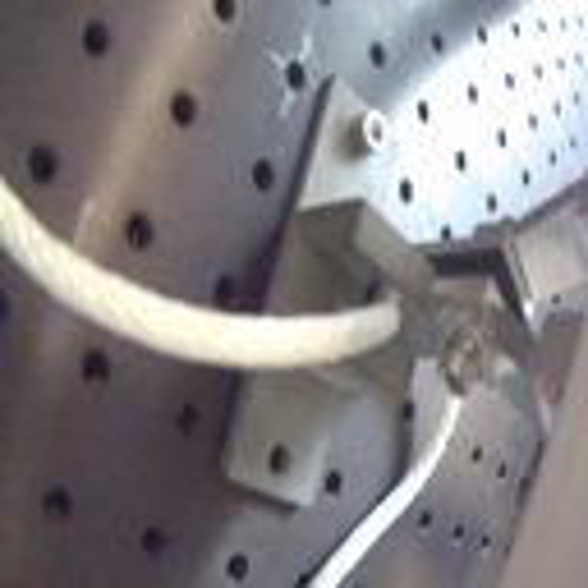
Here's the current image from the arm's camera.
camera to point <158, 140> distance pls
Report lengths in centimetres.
Point <158, 140> sits about 10.5 centimetres away.

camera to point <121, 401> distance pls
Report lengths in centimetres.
Point <121, 401> sits about 10.1 centimetres away.

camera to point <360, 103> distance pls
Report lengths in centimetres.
Point <360, 103> sits about 13.7 centimetres away.

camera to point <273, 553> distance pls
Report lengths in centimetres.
Point <273, 553> sits about 12.6 centimetres away.

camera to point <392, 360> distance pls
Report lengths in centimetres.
Point <392, 360> sits about 11.1 centimetres away.

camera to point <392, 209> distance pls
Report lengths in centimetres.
Point <392, 209> sits about 15.1 centimetres away.

